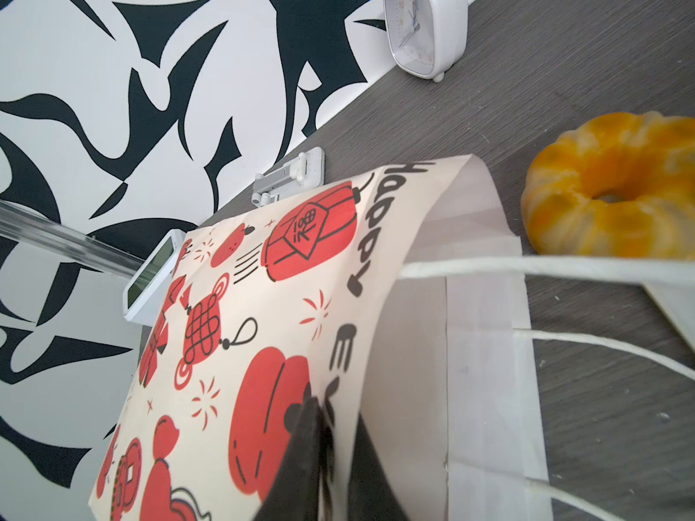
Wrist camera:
Query: Please tell me the depth of the glossy golden-orange fake bread as seen from the camera.
Result: Along the camera's viewing axis, the glossy golden-orange fake bread is 16.3 cm out.
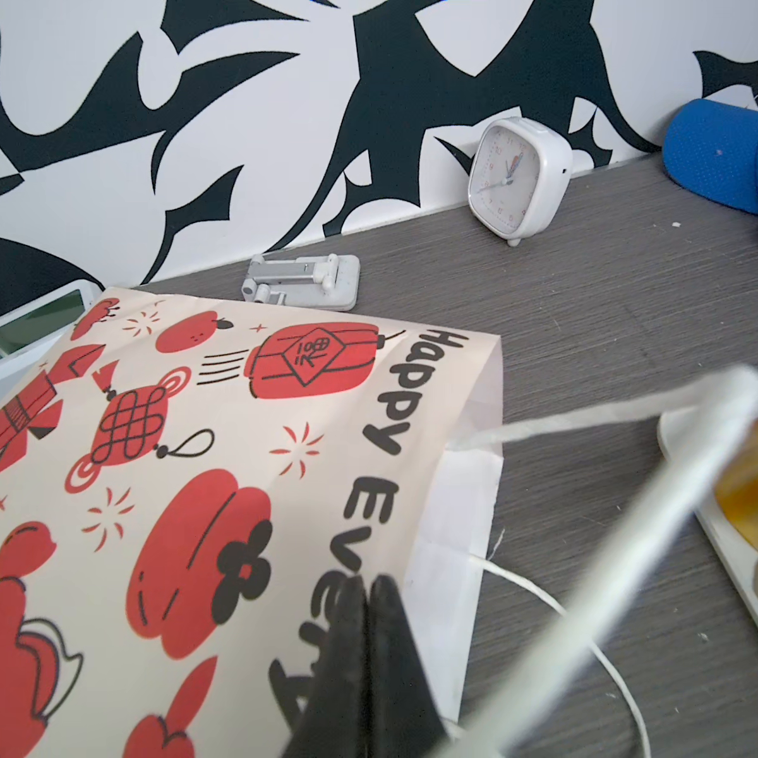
Query: Please tell me the depth of the white alarm clock seen at (523, 156) as seen from the camera.
Result: Along the camera's viewing axis, the white alarm clock seen at (523, 156) is 38.1 cm out.
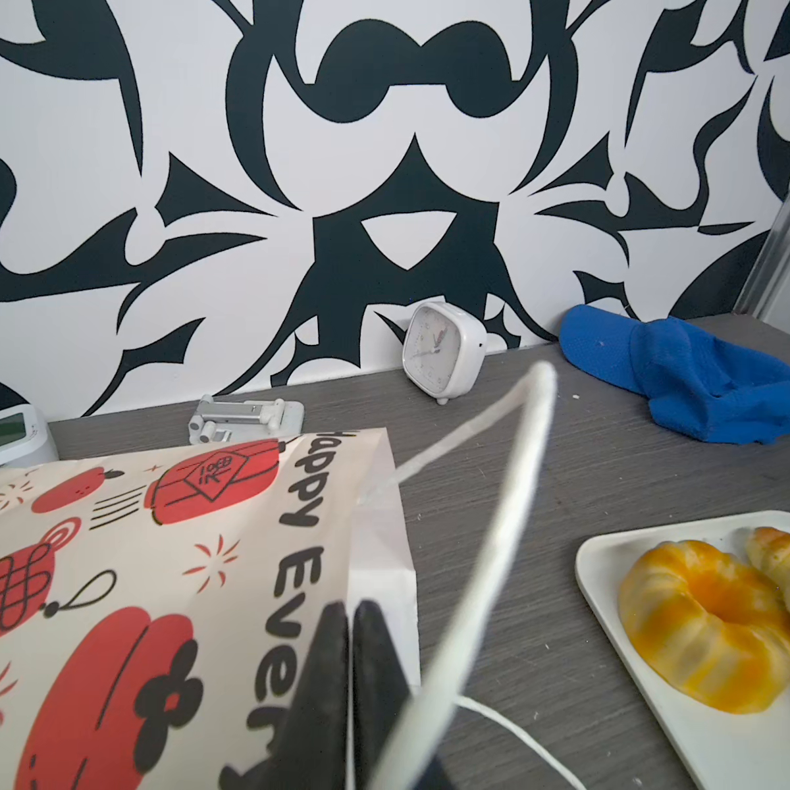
Query: Please tell me the depth of the paler pastry seen at (710, 627) as seen from the camera.
Result: Along the camera's viewing axis, the paler pastry seen at (710, 627) is 25.4 cm out.
